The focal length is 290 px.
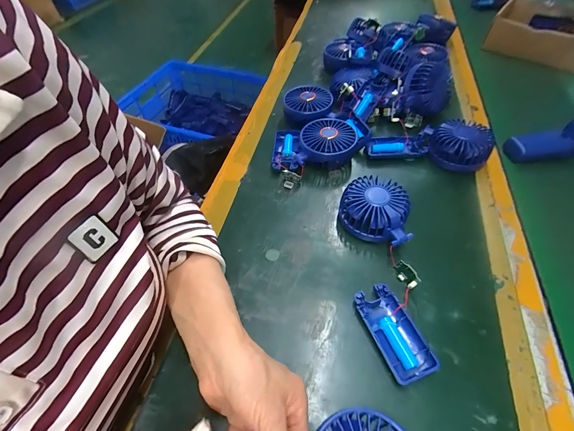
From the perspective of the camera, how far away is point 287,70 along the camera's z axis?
0.688 metres

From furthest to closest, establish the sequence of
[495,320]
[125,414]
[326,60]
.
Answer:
[326,60] > [495,320] > [125,414]

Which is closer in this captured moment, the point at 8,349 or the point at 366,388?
the point at 8,349

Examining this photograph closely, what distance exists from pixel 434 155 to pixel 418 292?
0.751 ft

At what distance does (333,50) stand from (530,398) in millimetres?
655

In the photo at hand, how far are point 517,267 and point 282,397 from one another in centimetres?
31.1

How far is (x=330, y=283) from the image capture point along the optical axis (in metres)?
0.339

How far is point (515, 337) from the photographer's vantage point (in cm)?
29.2

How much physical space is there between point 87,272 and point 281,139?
0.375 meters

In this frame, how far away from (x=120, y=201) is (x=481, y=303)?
36.3cm

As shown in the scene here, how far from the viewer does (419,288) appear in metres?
0.323

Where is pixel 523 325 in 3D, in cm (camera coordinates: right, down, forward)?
(24.6, 11.4, 29.7)

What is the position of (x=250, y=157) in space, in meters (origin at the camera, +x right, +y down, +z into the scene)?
(-0.061, -0.096, 0.477)

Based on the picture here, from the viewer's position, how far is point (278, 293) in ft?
1.090

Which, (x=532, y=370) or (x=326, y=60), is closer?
(x=532, y=370)

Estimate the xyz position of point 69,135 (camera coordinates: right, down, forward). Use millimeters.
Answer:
(-130, -48, 171)

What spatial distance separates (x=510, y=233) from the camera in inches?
14.51

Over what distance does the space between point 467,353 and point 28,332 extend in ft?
1.166

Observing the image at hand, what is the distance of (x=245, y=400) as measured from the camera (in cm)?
20.3

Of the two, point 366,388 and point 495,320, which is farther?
point 495,320

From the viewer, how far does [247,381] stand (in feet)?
0.686

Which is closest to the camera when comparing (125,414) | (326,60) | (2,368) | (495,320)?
(2,368)

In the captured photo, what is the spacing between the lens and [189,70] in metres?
1.515
